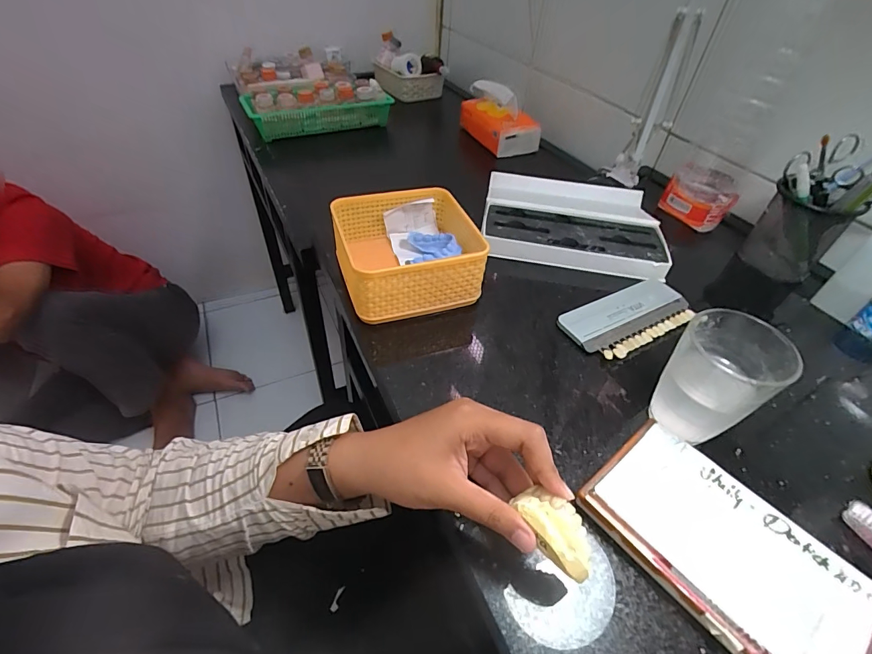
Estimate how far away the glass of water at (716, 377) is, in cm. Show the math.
Endpoints: (761, 320), (686, 442)
Real size ~ 10.4 cm
Apparent size = sqrt((761 - 686)**2 + (442 - 320)**2) = 143 px
Focal length ~ 420 px
Distance = focal length * real size / apparent size = 420 * 10.4 / 143 = 30.5 cm
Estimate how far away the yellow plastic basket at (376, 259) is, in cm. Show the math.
Endpoints: (335, 253), (489, 253)
Real size ~ 15.8 cm
Apparent size = 489 - 335 = 154 px
Distance = focal length * real size / apparent size = 420 * 15.8 / 154 = 43.1 cm
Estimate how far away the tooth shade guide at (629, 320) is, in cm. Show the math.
Endpoints: (569, 338), (679, 293)
Real size ~ 11.9 cm
Apparent size = sqrt((679 - 569)**2 + (338 - 293)**2) = 119 px
Distance = focal length * real size / apparent size = 420 * 11.9 / 119 = 42.0 cm
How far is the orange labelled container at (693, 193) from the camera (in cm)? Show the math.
Endpoints: (670, 177), (728, 212)
Real size ~ 9.6 cm
Apparent size = sqrt((728 - 670)**2 + (212 - 177)**2) = 68 px
Distance = focal length * real size / apparent size = 420 * 9.6 / 68 = 59.3 cm
